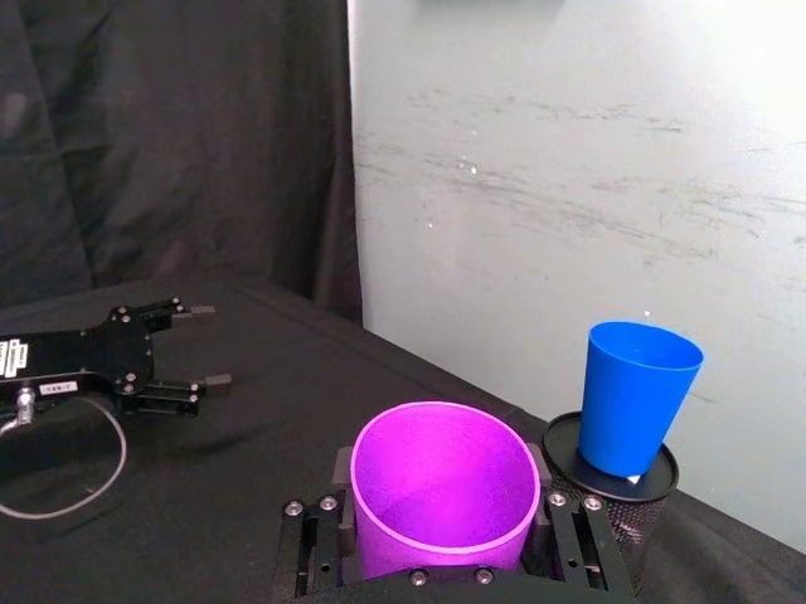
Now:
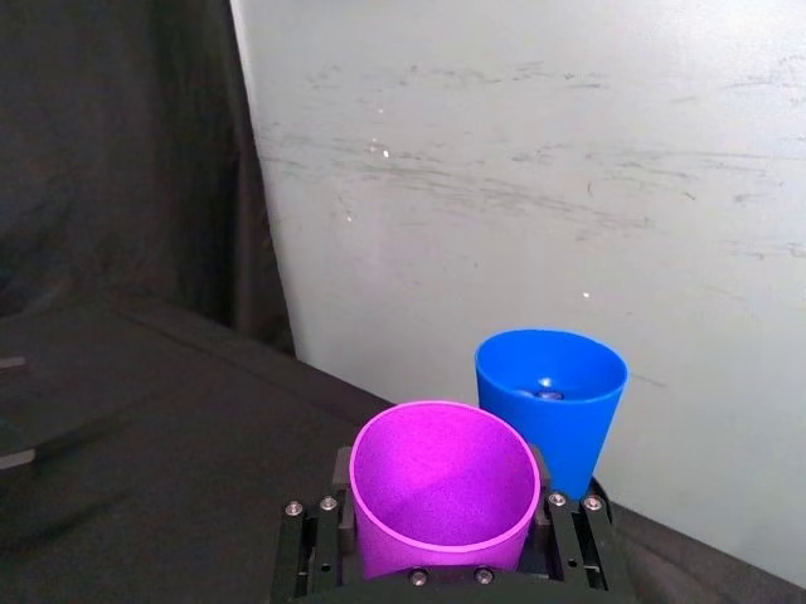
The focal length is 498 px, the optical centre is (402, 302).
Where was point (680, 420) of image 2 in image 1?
[724, 434]
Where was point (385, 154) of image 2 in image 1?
[473, 171]
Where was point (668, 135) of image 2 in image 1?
[739, 179]
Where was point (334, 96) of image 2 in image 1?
[431, 115]
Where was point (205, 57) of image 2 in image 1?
[321, 71]
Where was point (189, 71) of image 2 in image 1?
[307, 83]
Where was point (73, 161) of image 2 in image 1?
[207, 154]
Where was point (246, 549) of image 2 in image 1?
hidden
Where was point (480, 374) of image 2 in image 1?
[596, 349]
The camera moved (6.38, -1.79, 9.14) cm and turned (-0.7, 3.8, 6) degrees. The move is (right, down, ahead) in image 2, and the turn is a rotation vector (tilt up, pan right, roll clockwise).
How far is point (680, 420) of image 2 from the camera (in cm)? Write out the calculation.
Same point in image 1: (724, 434)
Lens distortion: small
Corrected for the turn = (724, 434) rotated by (0.7, -3.8, -6) degrees = (689, 391)
Disparity in y = 391 - 420 = -29 px
Pixels from centre = 391 - 302 = 89 px
Depth = (focal length * move down - pixels from centre * move ahead) / disparity = (498 * (-1.79) - 89 * 9.14) / (-29) = (-891.42 - 813.46) / (-29) = -1704.88 / (-29) = 58.8 cm
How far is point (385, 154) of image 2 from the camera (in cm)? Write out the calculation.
Same point in image 1: (473, 171)
Lens distortion: small
Corrected for the turn = (473, 171) rotated by (0.7, -3.8, -6) degrees = (425, 160)
Disparity in x = 425 - 385 = 40 px
Pixels from centre = 425 - 402 = 23 px
Depth = (focal length * move right - pixels from centre * move ahead) / disparity = (498 * 6.38 - 23 * 9.14) / 40 = (3177.24 - 210.22) / 40 = 2967.02 / 40 = 74.2 cm
